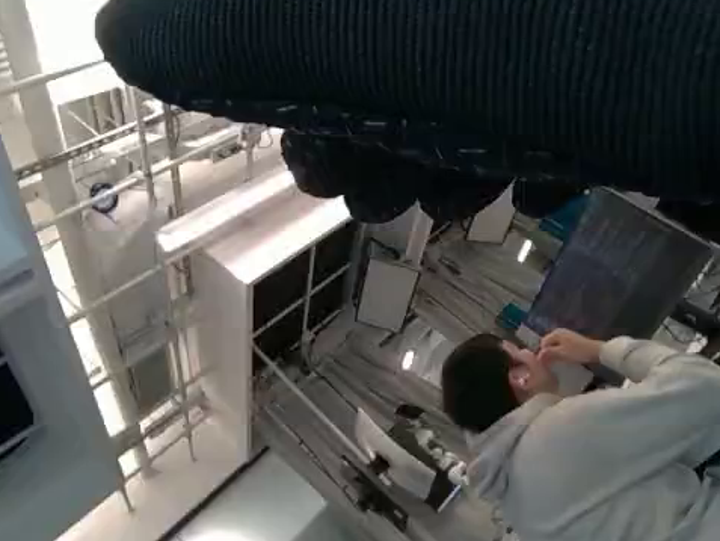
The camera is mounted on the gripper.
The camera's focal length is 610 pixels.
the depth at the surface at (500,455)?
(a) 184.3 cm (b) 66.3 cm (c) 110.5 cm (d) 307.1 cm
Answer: (c)
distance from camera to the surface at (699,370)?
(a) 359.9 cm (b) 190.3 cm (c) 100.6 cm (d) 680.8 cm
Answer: (c)
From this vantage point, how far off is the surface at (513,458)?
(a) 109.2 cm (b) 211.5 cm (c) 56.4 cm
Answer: (a)
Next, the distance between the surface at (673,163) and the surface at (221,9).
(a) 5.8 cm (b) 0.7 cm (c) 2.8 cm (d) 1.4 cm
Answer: (a)
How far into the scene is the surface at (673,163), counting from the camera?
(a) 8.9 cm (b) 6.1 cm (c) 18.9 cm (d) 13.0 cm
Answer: (b)
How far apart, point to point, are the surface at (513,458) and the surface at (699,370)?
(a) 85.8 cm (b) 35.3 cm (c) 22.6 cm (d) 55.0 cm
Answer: (b)
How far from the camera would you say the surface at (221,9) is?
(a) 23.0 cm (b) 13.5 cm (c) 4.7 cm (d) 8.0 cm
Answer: (d)
